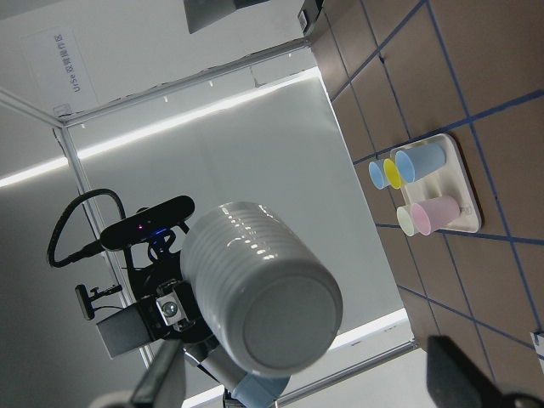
the cup at (433, 214) breadth	2.6 in
the cup at (433, 214) longest visible dimension	3.9 in
the cup at (433, 214) depth from viewpoint	33.6 in
